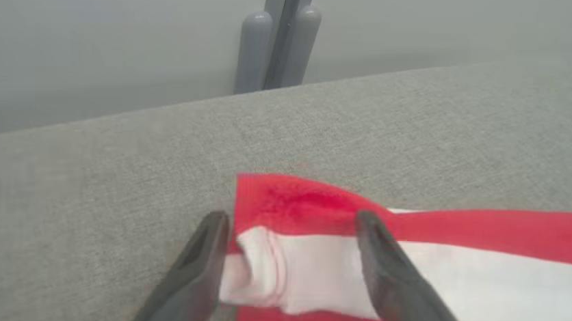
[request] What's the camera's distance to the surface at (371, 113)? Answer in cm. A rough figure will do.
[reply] 20 cm
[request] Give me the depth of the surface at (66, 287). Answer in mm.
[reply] 100 mm
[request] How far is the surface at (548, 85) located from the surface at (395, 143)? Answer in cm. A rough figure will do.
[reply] 21 cm
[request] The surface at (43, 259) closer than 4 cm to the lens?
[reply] no
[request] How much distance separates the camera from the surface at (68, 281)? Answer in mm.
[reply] 102 mm
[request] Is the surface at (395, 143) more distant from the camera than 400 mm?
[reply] no
